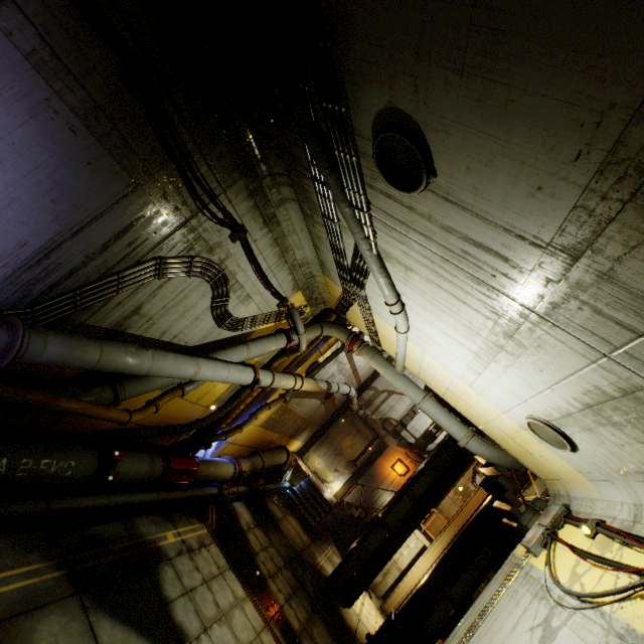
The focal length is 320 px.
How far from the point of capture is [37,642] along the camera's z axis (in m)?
4.06

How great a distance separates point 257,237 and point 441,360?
496cm

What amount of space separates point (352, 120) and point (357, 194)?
3.32ft

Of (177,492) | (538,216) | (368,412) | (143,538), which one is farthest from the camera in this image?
(368,412)

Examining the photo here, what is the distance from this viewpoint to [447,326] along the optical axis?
5824 mm

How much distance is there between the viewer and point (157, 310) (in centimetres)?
648

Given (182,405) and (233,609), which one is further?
(182,405)

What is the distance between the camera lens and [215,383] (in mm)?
9555

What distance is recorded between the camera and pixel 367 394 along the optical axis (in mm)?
21672

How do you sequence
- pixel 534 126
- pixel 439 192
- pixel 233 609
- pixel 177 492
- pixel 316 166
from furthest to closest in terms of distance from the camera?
pixel 177 492, pixel 233 609, pixel 316 166, pixel 439 192, pixel 534 126

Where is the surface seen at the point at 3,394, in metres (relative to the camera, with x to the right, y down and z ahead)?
(-4.19, 0.96, 4.24)

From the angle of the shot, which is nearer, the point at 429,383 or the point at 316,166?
the point at 316,166

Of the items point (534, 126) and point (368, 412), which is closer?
point (534, 126)

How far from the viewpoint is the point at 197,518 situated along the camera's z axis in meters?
8.85

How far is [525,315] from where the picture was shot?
4.02m

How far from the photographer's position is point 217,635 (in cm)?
636

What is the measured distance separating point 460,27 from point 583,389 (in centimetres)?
433

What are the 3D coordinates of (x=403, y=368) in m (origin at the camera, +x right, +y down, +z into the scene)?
(2.40, 1.39, 9.53)

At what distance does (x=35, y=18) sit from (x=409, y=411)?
21.1 metres

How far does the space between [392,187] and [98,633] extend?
749 centimetres

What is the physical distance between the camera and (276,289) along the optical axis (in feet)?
28.3

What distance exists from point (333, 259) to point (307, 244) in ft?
3.04

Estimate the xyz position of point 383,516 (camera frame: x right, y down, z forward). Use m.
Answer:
(2.48, 7.79, 12.88)
